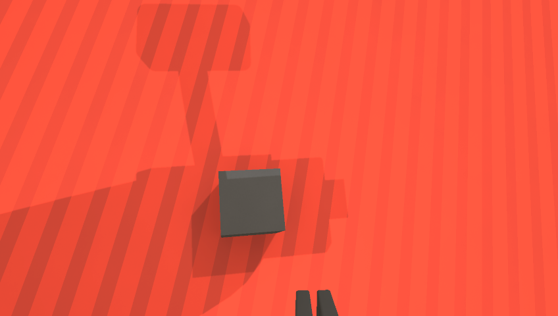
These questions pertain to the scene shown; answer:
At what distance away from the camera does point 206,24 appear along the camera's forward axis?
27.9cm

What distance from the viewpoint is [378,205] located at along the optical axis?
0.26 meters

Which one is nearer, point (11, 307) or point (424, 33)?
point (11, 307)

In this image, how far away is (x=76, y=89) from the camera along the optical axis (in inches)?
9.76

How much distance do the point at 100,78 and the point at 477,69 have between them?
0.33m

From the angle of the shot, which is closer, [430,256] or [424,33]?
[430,256]

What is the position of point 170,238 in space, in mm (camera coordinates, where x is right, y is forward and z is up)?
(-75, 231, -56)

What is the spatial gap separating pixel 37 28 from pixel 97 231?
6.47 inches

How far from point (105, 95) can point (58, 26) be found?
0.07 metres

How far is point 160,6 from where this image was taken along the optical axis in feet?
0.91

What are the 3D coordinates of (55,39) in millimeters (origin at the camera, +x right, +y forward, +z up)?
(-172, 255, 91)

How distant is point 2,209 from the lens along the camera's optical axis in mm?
220

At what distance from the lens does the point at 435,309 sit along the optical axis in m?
0.25

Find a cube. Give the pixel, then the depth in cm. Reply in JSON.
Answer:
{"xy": [251, 202], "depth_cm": 20.7}

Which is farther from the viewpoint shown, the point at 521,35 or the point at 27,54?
the point at 521,35

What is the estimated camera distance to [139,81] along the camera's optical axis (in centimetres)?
25.7

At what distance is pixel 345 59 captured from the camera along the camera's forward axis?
0.29 meters
